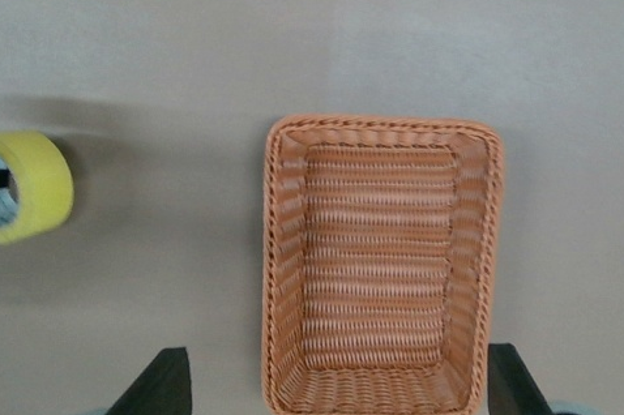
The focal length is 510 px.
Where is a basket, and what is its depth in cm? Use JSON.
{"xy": [381, 266], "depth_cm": 59.5}
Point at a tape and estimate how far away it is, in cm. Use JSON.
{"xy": [11, 189], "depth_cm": 52.6}
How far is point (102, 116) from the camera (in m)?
0.569
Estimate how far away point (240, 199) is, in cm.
58.4
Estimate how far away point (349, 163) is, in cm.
57.7
